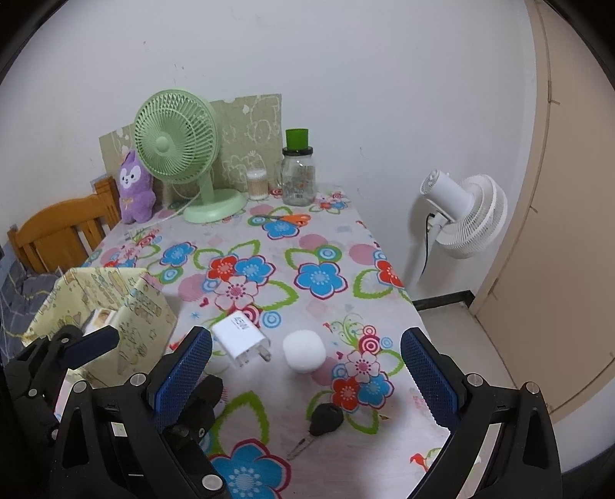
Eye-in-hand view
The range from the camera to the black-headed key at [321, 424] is 18.9 centimeters.
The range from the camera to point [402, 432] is 17.8 centimeters.
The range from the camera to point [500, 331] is 90.3 centimeters.
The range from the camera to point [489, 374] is 82.1 centimeters.
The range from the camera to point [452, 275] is 104.0 centimeters.
